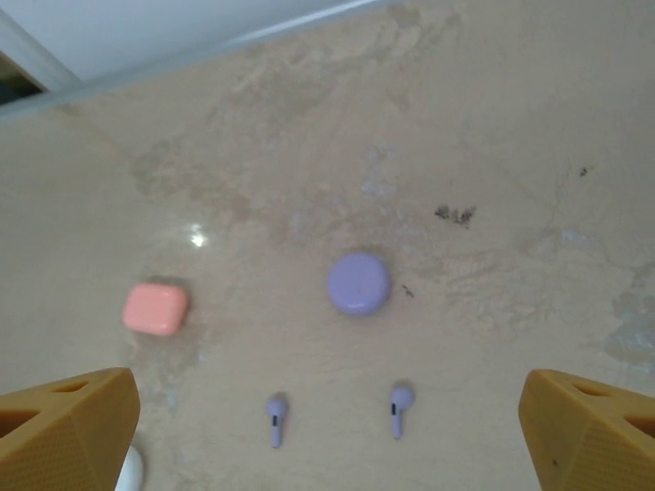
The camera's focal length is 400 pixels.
pixel of the pink case ... column 157, row 308
camera range to the round purple case ... 0.306 meters.
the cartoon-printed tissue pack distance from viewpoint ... No cartoon-printed tissue pack in view.
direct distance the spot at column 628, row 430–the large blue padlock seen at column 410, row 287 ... Not in view.
the spot at column 244, row 273 depth (from camera) ... 0.363 meters.
larger camera distance the spot at column 146, row 134 or the spot at column 208, row 276 ... The spot at column 146, row 134.
